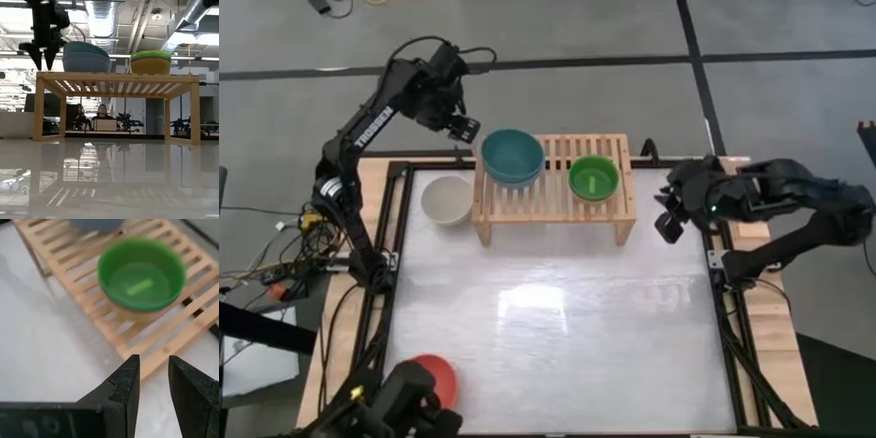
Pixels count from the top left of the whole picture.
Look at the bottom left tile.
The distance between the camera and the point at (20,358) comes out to 47.7 cm.
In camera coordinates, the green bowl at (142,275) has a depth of 30.2 cm.
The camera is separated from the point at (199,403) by 6.1 cm.
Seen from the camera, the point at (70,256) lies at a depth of 36.4 cm.
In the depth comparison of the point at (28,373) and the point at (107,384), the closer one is the point at (107,384).
